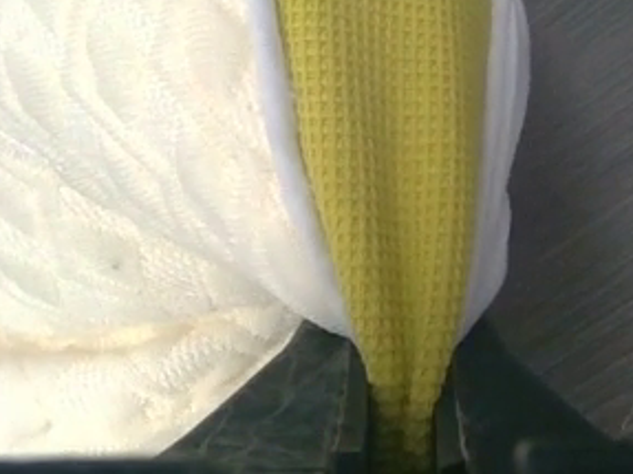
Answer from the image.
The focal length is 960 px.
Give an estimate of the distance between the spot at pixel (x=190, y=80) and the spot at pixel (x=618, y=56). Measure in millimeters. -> approximately 258 millimeters
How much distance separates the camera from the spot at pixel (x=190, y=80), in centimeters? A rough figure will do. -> approximately 12 centimeters
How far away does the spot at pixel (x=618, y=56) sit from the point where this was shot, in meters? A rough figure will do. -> approximately 0.34 meters
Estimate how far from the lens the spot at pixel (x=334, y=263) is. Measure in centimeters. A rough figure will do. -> approximately 10 centimeters
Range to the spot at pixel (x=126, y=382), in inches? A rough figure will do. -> approximately 6 inches
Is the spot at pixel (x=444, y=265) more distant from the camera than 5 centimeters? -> yes
